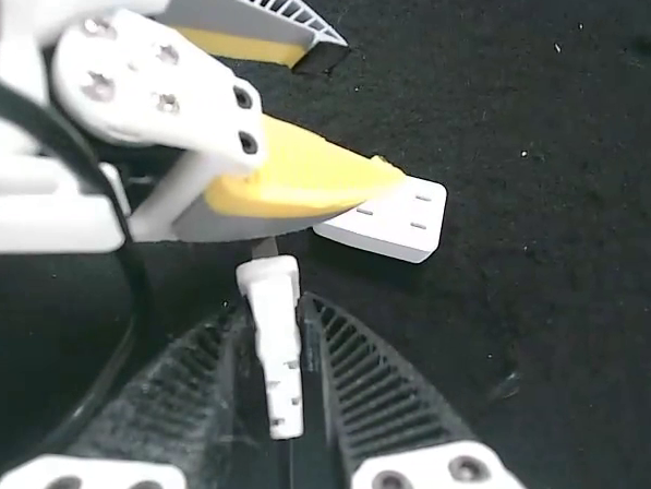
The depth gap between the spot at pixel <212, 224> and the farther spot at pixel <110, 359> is 78 mm.
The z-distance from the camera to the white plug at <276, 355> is 122 mm.
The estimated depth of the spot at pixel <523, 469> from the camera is 188 mm.
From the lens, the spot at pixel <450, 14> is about 247 mm away.
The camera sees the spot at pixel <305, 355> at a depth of 124 mm.
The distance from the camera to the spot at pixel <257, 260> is 125 mm.
